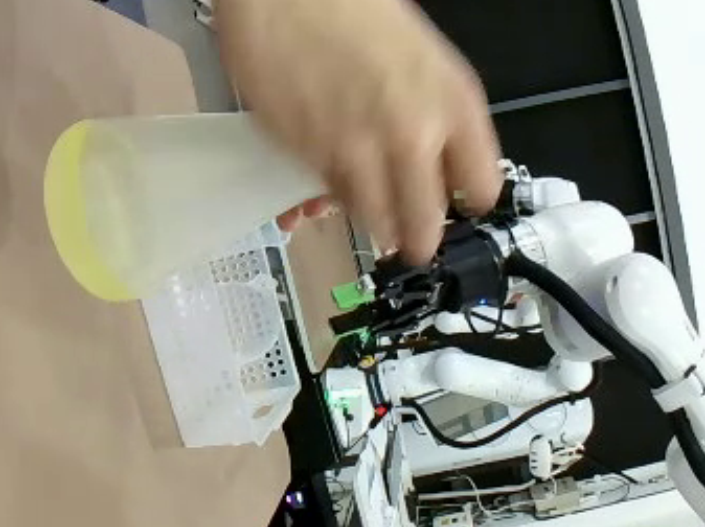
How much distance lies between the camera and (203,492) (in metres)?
0.696

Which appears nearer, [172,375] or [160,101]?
[172,375]

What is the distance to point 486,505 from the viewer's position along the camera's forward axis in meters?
5.008

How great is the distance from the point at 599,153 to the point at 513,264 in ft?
12.497

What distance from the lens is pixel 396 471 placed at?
2527mm

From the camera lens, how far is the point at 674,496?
4.639m

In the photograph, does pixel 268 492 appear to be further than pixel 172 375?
Yes

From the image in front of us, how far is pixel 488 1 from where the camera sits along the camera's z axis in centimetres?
413.3

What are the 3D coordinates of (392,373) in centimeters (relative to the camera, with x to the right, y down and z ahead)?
(10.5, 29.4, 201.6)

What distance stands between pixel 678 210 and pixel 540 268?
380.8 centimetres

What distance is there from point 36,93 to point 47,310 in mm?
173

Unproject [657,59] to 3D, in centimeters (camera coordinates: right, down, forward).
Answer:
(169.9, -119.3, 395.6)

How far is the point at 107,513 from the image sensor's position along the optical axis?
0.508 m

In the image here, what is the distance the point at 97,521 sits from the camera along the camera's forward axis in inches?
19.31

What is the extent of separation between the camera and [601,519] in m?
4.651

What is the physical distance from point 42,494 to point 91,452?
0.078 meters

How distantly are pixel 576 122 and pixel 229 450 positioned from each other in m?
3.890

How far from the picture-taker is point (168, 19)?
401.4 cm

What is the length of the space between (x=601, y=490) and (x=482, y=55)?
2.974m

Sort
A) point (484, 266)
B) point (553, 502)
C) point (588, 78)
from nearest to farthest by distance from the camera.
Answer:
point (484, 266), point (588, 78), point (553, 502)

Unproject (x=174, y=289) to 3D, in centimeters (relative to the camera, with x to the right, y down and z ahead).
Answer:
(-15.7, 2.1, 65.7)

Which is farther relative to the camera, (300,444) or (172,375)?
(300,444)

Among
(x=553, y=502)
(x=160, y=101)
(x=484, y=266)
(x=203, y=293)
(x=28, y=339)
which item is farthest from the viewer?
(x=553, y=502)
